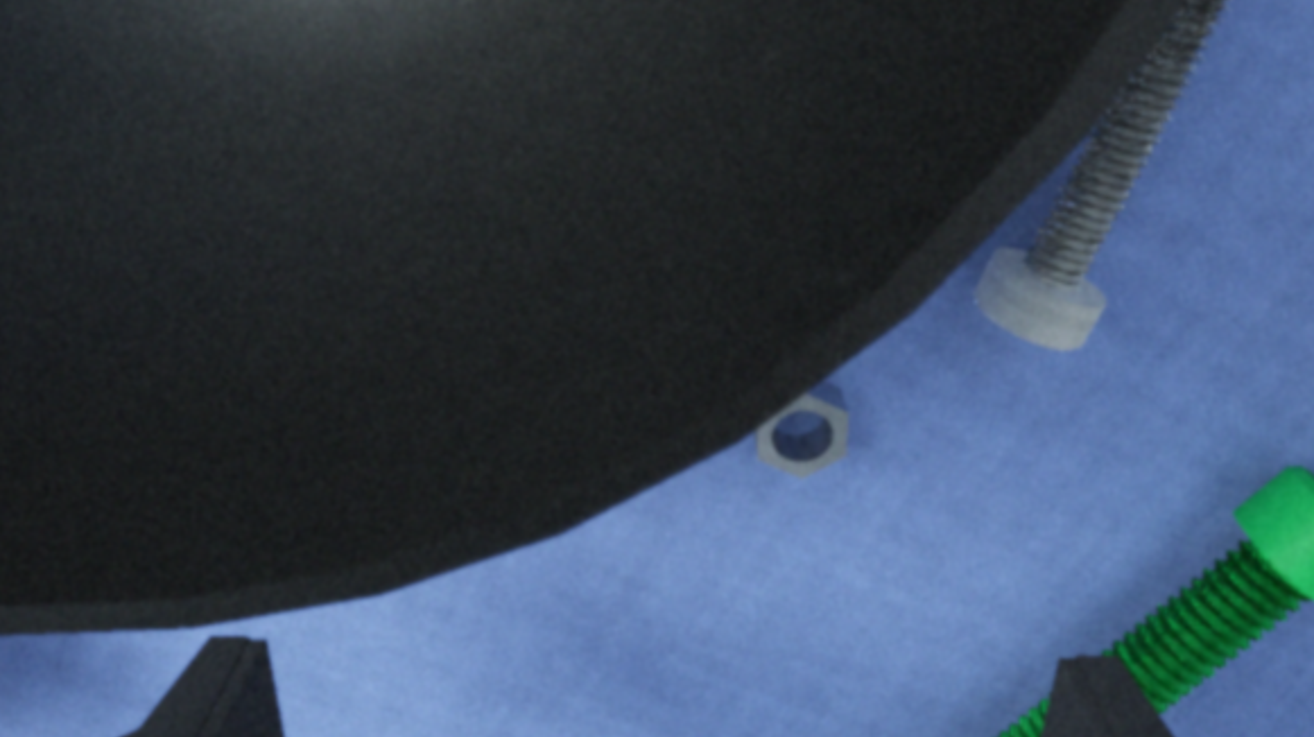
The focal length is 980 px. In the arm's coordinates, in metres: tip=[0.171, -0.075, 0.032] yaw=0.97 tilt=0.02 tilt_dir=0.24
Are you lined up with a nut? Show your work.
Nut: pixel (808, 444)
Going straight down, the gripper lands at: (660, 521)
Gap right in the image ≈ 0.022 m
Gap up in the image ≈ 0.017 m
Image right, in the arm's axes = (cos(yaw), sin(yaw)) = (cos(0.97), sin(0.97)) = (0.565, 0.825)
Image up, in the arm's axes = (-sin(yaw), cos(yaw)) = (-0.825, 0.565)
Move = gap right × image right + gap up × image up = 0.022 × (0.565, 0.825) + 0.017 × (-0.825, 0.565) = (-0.002, 0.028) m
Target = tip + move = (0.171, -0.075) + (-0.002, 0.028) = (0.169, -0.047) m
Distance to move = √((-0.002)² + 0.028²) = 0.028 m
Lined up (within 0.02 m)? 0.028 ≥ 0.02, so no
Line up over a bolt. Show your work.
Bolt: pixel (1102, 179)
Going straight down, the gripper lands at: (660, 521)
Gap right in the image ≈ 0.053 m
Gap up in the image ≈ 0.063 m
Image right, in the arm's axes = (cos(yaw), sin(yaw)) = (cos(0.97), sin(0.97)) = (0.565, 0.825)
Image up, in the arm's axes = (-sin(yaw), cos(yaw)) = (-0.825, 0.565)
Move = gap right × image right + gap up × image up = 0.053 × (0.565, 0.825) + 0.063 × (-0.825, 0.565) = (-0.022, 0.079) m
Target = tip + move = (0.171, -0.075) + (-0.022, 0.079) = (0.149, 0.004) m
Distance to move = √((-0.022)² + 0.079²) = 0.082 m
Already lined up (within 0.02 m)? 0.082 ≥ 0.02, so no
